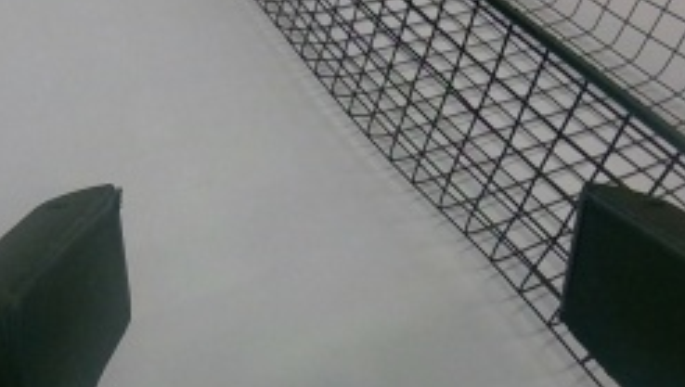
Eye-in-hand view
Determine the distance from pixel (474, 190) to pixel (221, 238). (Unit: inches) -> 3.7 in
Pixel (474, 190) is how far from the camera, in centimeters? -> 22.4 cm
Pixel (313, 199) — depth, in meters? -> 0.210 m
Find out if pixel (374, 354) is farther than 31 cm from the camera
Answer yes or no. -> no
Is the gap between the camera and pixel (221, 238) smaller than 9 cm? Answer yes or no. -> no
